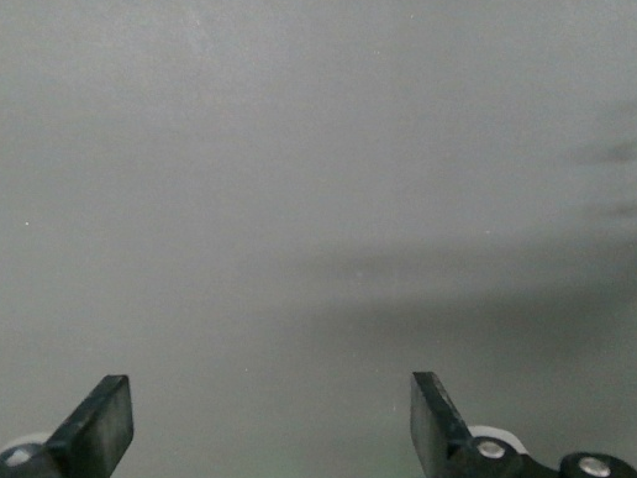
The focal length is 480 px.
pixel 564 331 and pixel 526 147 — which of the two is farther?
pixel 564 331

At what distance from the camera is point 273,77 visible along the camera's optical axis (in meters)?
0.517

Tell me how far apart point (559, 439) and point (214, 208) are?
52.8 centimetres

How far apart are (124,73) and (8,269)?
0.272m

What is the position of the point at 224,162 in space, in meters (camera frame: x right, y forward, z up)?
(-0.107, 0.536, 0.087)

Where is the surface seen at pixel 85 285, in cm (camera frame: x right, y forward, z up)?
(-27.9, 56.3, -5.6)

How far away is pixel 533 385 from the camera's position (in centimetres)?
61.3

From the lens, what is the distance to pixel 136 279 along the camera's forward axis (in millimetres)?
563

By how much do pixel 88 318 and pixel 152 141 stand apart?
23.0cm

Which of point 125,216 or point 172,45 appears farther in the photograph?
point 125,216

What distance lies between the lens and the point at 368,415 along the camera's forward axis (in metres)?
0.614

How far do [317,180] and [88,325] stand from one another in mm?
329

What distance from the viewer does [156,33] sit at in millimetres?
501

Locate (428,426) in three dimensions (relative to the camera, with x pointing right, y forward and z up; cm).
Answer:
(3.0, 13.1, -5.0)

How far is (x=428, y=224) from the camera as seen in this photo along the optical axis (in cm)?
56.1

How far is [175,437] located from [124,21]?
0.502 metres

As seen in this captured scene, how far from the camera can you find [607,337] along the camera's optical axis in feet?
1.974

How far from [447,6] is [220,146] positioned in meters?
0.289

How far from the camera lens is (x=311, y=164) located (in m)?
0.540

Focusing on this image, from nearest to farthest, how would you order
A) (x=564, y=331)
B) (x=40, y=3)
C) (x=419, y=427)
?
(x=419, y=427) → (x=40, y=3) → (x=564, y=331)

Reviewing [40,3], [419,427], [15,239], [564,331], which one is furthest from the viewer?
[564,331]

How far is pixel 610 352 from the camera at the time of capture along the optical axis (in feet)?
1.989
